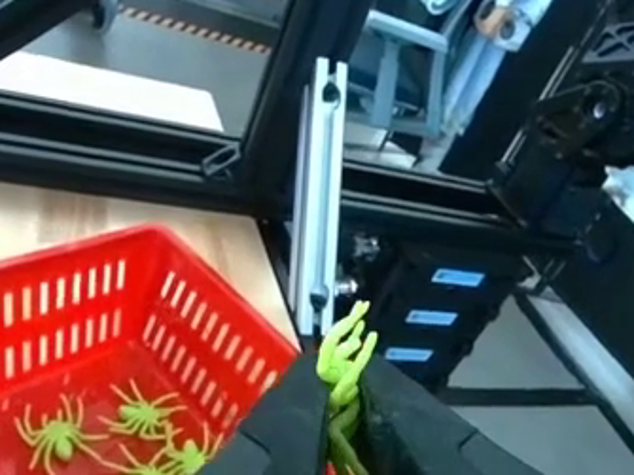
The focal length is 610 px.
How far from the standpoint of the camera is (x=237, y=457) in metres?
0.066

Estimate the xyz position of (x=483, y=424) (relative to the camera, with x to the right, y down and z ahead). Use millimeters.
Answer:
(424, 480, 1559)

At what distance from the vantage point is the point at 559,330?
2063 millimetres

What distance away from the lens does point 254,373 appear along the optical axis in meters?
0.238

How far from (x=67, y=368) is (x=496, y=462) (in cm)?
22.0

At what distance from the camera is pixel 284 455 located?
6.6 centimetres

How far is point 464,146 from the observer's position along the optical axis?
2.067m

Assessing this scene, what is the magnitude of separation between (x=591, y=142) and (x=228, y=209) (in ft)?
0.890

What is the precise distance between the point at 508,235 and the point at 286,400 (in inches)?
17.00

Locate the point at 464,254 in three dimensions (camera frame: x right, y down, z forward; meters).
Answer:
(0.112, 0.014, 0.474)

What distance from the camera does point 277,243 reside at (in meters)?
0.387

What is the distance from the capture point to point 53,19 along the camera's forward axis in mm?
299

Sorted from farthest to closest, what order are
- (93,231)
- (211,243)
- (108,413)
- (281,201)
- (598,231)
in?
(598,231), (281,201), (211,243), (93,231), (108,413)

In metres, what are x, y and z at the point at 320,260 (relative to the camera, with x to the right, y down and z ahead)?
(0.002, 0.013, 0.338)

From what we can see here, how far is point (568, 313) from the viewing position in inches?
85.31

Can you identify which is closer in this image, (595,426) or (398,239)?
(398,239)

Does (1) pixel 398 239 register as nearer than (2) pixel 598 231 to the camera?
Yes

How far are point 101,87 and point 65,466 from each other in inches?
13.17

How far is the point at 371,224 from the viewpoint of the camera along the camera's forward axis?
0.436 m

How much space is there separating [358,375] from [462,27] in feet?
6.450

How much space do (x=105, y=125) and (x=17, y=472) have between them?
0.244 meters

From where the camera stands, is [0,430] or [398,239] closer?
[0,430]

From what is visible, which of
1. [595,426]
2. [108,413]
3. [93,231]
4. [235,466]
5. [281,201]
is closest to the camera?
[235,466]
